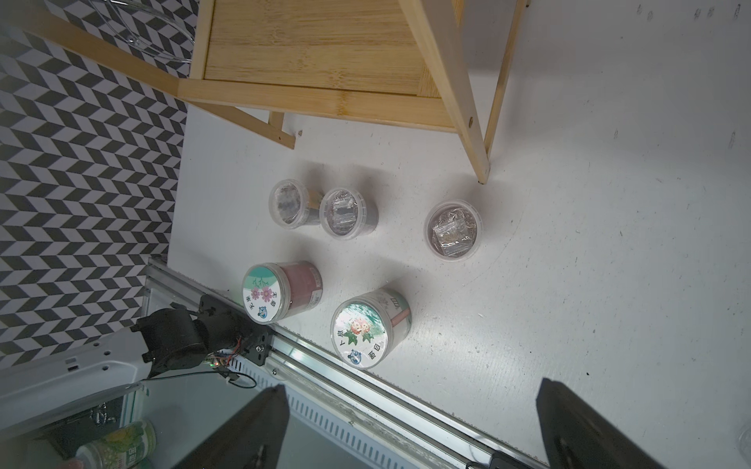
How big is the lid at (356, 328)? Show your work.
Actual span ~ 7.7 cm
Endpoints: (339, 307), (380, 359)
Span in the image = sqrt((380 - 339)**2 + (359 - 307)**2) = 66 px
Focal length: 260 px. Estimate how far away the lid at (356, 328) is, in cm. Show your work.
Distance = focal length * actual span / span in the image = 260 * 7.7 / 66 = 30.3 cm
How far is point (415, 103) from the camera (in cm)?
19.8
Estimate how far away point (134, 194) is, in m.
0.545
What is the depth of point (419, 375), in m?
0.381
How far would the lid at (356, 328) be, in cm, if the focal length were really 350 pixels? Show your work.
Distance = focal length * actual span / span in the image = 350 * 7.7 / 66 = 40.8 cm
